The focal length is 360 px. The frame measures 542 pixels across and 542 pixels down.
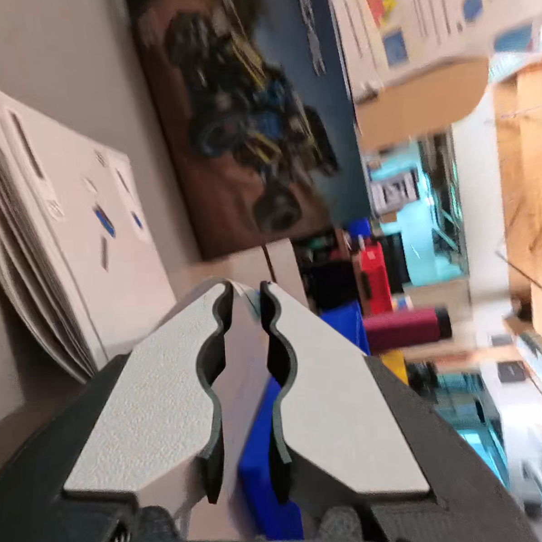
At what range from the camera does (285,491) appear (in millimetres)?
72

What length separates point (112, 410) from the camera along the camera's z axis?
0.073m

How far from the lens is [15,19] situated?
18.8 centimetres

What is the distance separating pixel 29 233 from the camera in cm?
14.6

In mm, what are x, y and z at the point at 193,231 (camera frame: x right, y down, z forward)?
(-69, -30, 314)

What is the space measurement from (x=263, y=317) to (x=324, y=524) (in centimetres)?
7.7

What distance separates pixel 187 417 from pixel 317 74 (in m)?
0.260

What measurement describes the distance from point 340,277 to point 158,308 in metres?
1.771

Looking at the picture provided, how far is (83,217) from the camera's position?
0.177 m

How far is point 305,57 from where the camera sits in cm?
27.2

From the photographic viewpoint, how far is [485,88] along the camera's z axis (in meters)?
0.463

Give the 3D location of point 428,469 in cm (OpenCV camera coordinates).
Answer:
(2.9, 3.7, 6.5)

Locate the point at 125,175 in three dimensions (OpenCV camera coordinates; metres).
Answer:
(-0.094, -0.057, 0.233)

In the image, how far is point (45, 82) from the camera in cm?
19.6

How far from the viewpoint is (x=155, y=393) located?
0.255ft

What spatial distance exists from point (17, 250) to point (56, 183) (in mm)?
40
